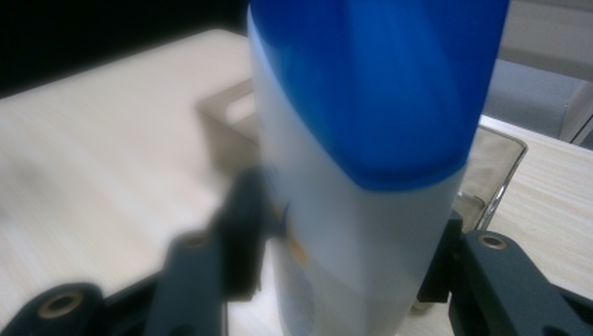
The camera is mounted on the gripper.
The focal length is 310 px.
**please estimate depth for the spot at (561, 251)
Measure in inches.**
10.5 in

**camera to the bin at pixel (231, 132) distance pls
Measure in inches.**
10.3 in

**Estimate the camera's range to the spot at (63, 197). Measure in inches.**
12.1 in

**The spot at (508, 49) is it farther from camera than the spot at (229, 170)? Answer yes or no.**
yes

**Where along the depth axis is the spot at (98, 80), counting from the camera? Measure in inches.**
19.2 in

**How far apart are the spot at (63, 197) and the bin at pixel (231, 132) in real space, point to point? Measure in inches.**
7.8 in

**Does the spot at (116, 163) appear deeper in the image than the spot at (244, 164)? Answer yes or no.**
yes

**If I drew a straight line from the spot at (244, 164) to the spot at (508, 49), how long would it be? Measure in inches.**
57.3 in

